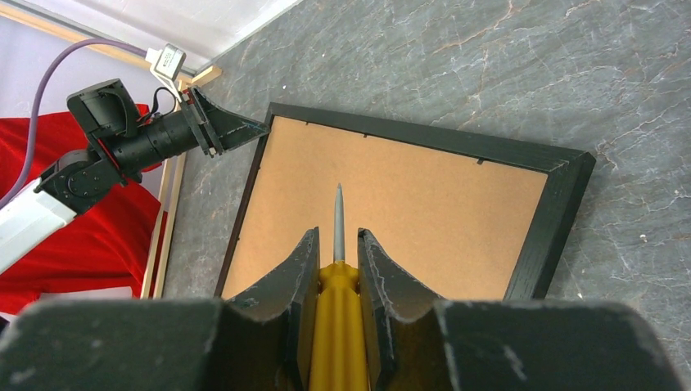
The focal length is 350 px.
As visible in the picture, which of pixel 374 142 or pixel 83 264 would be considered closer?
pixel 374 142

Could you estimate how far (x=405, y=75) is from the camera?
0.39 m

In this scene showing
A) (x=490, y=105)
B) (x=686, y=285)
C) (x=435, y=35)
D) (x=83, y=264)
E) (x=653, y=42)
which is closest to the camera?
(x=686, y=285)

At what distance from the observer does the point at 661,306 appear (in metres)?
0.21

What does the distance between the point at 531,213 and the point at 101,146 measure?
0.49 meters

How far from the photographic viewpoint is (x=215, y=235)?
669 mm

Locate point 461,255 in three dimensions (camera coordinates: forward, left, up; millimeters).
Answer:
(287, -94, -49)

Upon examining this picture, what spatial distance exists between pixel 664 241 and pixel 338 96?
0.36 meters

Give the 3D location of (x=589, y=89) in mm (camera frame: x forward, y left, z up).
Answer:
(258, -178, 78)

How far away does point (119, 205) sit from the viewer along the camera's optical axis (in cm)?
73.1

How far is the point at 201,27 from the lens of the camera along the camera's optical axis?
2.474 feet

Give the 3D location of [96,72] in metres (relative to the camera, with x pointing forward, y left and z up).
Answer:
(0.836, 0.596, 0.295)

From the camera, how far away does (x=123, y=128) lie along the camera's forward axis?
0.45 m

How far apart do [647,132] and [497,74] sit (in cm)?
12.2

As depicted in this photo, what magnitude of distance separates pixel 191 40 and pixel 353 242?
0.70 m

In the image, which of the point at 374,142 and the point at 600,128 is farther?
the point at 374,142

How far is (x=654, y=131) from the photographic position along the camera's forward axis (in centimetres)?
22.7

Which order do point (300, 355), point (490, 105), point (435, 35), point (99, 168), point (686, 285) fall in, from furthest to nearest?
point (99, 168) > point (435, 35) > point (490, 105) > point (686, 285) > point (300, 355)

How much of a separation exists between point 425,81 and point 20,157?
0.67m

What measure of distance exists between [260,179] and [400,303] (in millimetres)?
492

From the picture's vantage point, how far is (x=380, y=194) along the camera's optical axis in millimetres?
362

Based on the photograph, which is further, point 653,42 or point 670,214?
point 653,42

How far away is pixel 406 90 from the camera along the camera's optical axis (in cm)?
38.5
